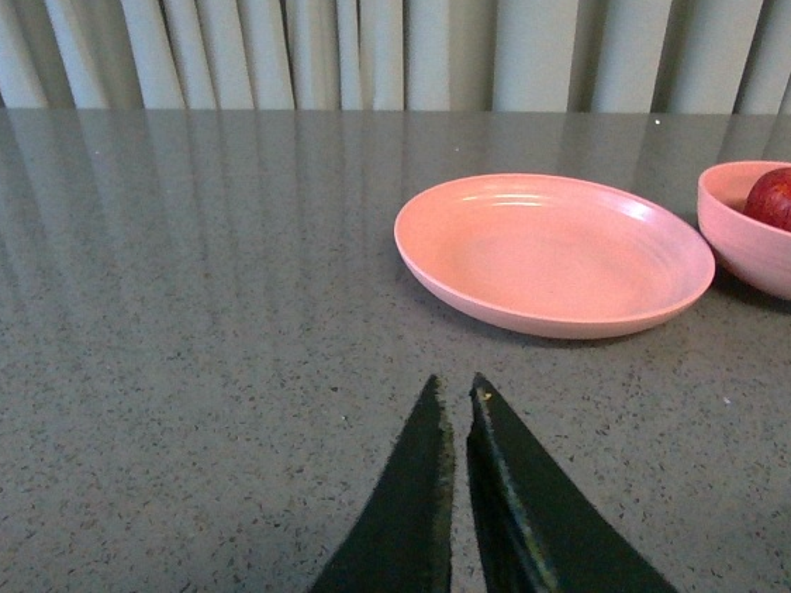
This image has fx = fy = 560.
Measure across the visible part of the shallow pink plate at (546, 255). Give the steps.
Real span ≈ 18.2 cm
Opposite edges: (394, 226), (708, 285)
Apparent span = √((708 − 394)² + (285 − 226)²) = 319 px
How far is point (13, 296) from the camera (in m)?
0.339
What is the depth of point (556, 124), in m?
0.671
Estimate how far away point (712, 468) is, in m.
0.233
